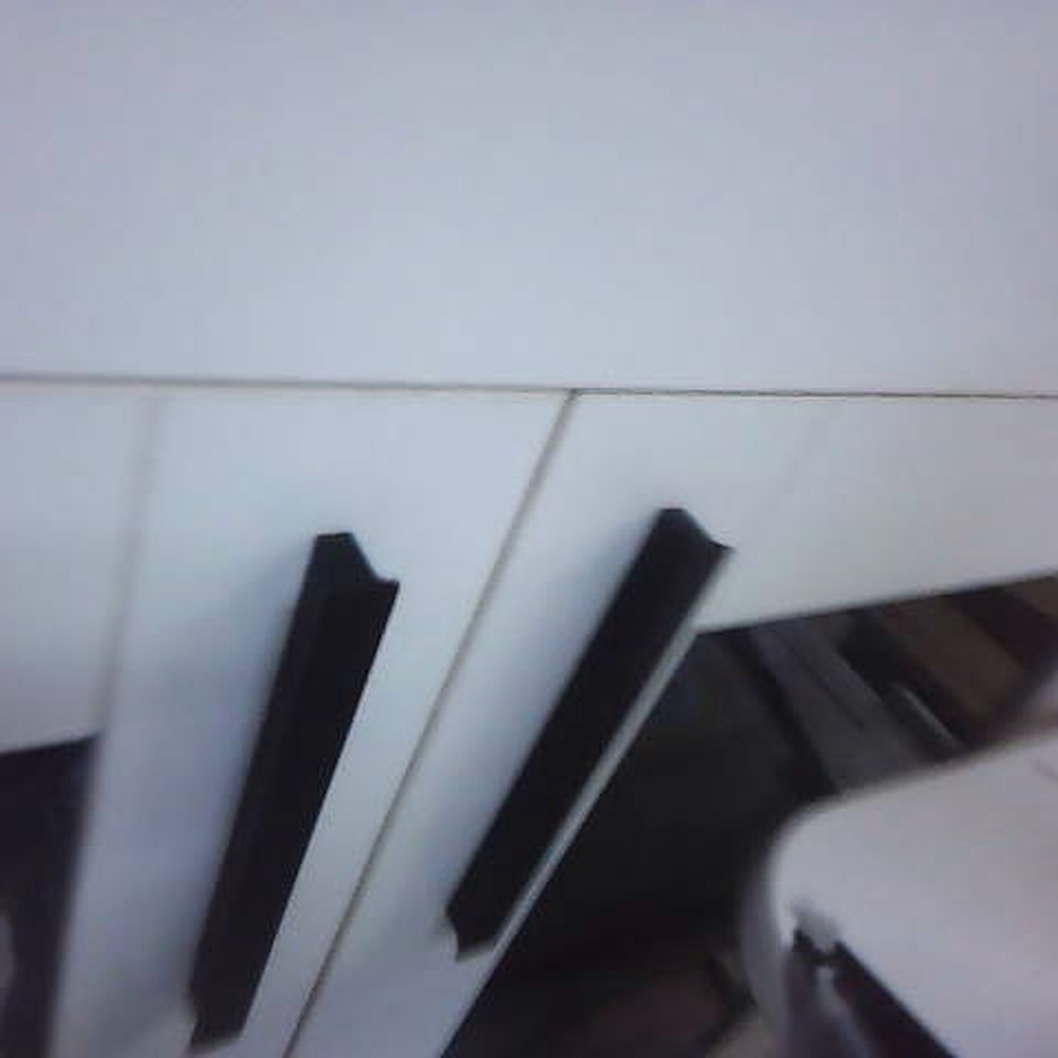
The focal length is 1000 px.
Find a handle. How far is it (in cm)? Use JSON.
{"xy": [347, 605], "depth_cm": 15.7}
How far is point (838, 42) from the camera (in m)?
0.146
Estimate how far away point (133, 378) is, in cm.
12.6
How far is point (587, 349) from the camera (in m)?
0.162
